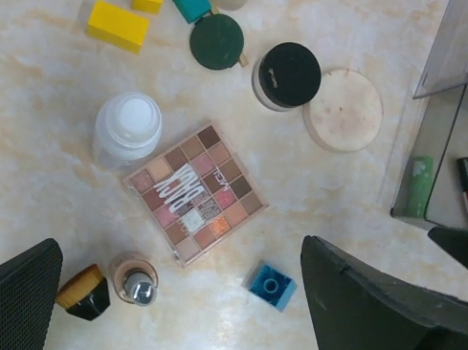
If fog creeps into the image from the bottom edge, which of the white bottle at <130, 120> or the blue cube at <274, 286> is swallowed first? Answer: the blue cube
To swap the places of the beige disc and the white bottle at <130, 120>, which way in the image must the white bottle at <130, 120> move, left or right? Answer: right
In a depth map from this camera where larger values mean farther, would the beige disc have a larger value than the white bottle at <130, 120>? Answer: yes
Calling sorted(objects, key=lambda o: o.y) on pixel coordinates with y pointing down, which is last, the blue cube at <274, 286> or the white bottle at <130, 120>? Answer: the blue cube
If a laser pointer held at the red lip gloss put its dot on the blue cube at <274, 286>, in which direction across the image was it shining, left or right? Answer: left
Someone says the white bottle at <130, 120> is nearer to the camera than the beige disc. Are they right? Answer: yes
